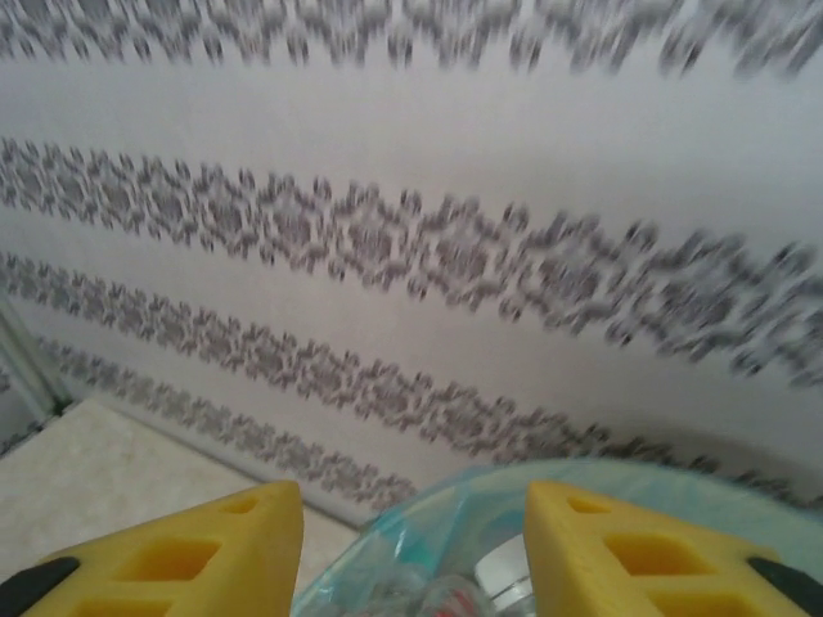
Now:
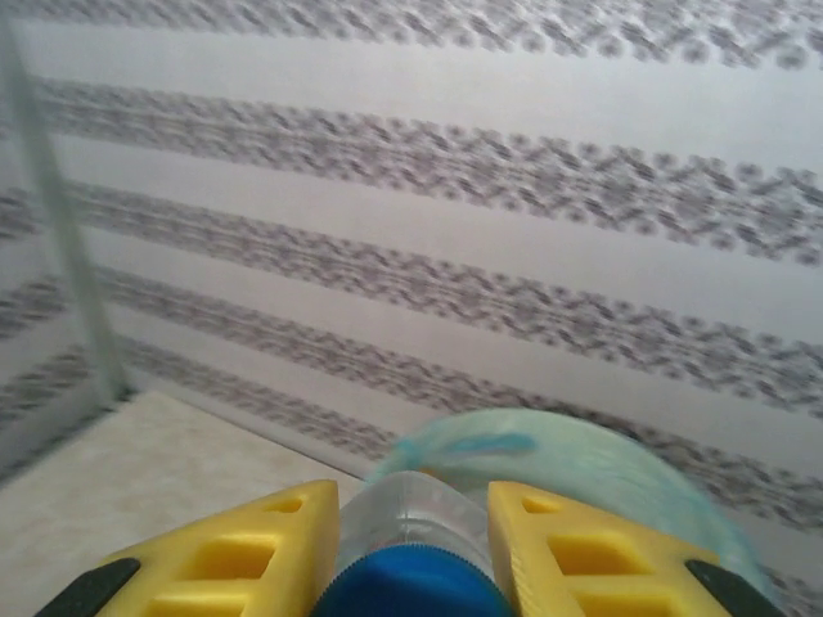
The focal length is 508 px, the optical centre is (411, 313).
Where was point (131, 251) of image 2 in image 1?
[5, 224]
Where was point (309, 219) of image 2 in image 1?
[188, 146]
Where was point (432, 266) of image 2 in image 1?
[390, 209]
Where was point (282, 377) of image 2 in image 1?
[220, 388]
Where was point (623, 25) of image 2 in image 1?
out of view
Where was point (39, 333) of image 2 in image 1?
out of view
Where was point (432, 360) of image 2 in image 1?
[414, 368]
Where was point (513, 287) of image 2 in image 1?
[541, 237]
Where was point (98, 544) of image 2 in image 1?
out of view
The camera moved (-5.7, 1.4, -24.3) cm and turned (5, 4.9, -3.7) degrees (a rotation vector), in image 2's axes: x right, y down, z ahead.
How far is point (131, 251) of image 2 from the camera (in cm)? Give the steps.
Same point in image 1: (5, 224)
Lens distortion: small
Corrected for the turn = (5, 224) rotated by (-5, -4.9, 3.7) degrees = (-59, 235)
Parallax in x = -59 − 131 = -190 px
Pixels from centre = -59 − 411 = -470 px
Depth = (focal length × move right − pixels from centre × move ahead) / parallax = (508 × (-5.7) − (-470) × (-24.3)) / (-190) = (-2895.6 − 11421) / (-190) = -14316.6 / (-190) = 75.4 cm
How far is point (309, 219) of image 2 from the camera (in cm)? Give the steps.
Same point in image 1: (188, 146)
Lens distortion: small
Corrected for the turn = (188, 146) rotated by (-5, -4.9, 3.7) degrees = (151, 173)
Parallax in x = 151 − 309 = -158 px
Pixels from centre = 151 − 411 = -260 px
Depth = (focal length × move right − pixels from centre × move ahead) / parallax = (508 × (-5.7) − (-260) × (-24.3)) / (-158) = (-2895.6 − 6318) / (-158) = -9213.6 / (-158) = 58.3 cm
